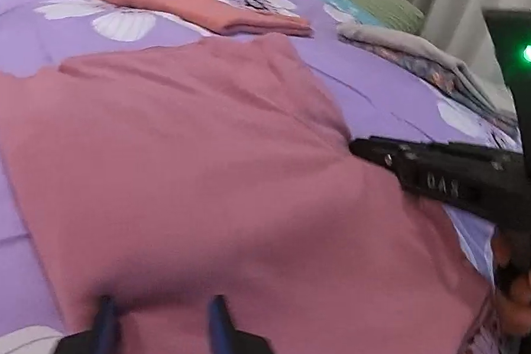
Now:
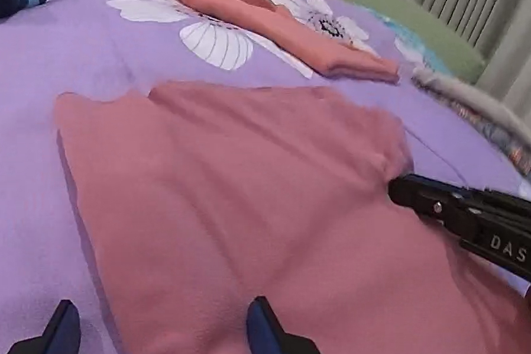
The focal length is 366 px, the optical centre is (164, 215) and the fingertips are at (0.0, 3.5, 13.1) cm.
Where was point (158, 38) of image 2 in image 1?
[74, 28]
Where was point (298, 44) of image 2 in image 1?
[205, 16]
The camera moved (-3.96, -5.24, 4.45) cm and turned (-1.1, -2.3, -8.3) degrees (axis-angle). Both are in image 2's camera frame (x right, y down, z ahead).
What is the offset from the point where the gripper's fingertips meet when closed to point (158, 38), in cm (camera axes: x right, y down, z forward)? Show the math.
Same point in image 1: (74, 28)
Lens distortion: too large to triangulate
Estimated depth ≈ 24.5 cm
Right of the camera ≈ -0.5 cm
Down from the camera ≈ -12.9 cm
From the fingertips = (right, down, depth) − fingertips = (-0.5, -12.9, 24.5) − (0.0, 3.5, 13.1) = (-0.5, -16.4, 11.4) cm
Between the fingers? no
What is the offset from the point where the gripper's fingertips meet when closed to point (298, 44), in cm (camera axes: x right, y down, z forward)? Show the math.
Same point in image 1: (205, 16)
Lens distortion: too large to triangulate
Estimated depth ≈ 28.4 cm
Right of the camera ≈ 11.9 cm
Down from the camera ≈ -15.1 cm
From the fingertips = (right, down, depth) − fingertips = (11.9, -15.1, 28.4) − (0.0, 3.5, 13.1) = (11.9, -18.6, 15.3) cm
Between the fingers? no
